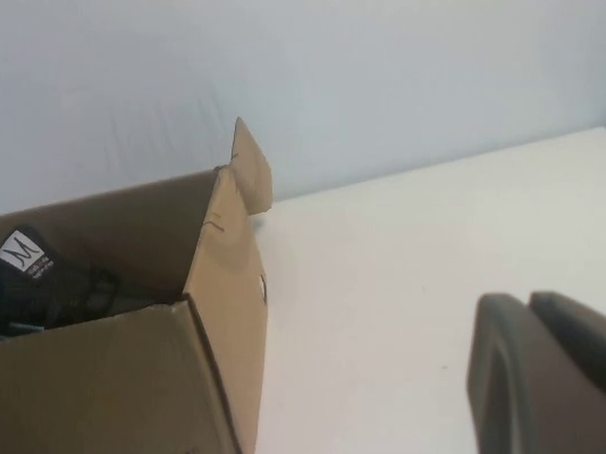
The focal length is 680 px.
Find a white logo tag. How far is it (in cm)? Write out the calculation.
Pixel: (20, 252)
Opposite edges: (5, 241), (32, 263)
Span in the image = √((32 − 5)² + (263 − 241)²) = 35 px
Actual span ≈ 2.5 cm
Distance from the camera = focal length × actual span / span in the image = 680 × 2.5 / 35 = 48.6 cm
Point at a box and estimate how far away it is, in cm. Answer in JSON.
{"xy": [149, 393], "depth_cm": 37.2}
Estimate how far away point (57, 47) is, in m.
0.70
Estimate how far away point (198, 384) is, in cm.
37.1
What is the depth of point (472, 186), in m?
0.71
